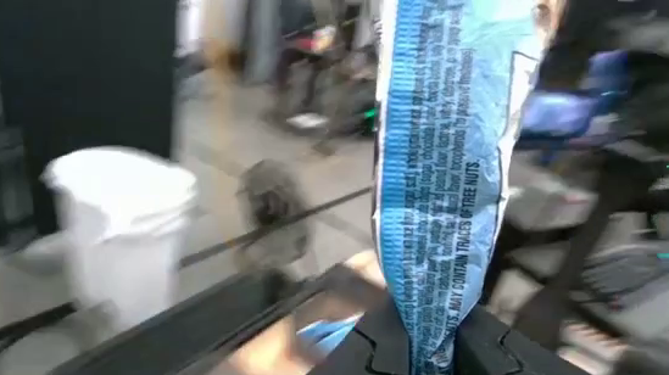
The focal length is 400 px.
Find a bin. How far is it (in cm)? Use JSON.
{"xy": [126, 194], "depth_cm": 131.9}
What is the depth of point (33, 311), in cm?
154.5
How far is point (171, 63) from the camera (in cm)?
199.8
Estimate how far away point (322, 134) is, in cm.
465.0
